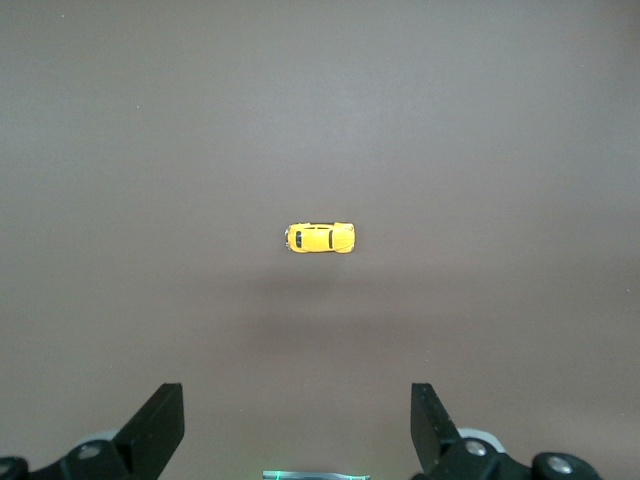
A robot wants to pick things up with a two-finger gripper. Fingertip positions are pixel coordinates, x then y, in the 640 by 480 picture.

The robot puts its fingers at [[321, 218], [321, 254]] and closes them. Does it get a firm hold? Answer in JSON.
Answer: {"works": true}

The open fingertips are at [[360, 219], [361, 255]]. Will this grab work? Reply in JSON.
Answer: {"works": false, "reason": "misses"}

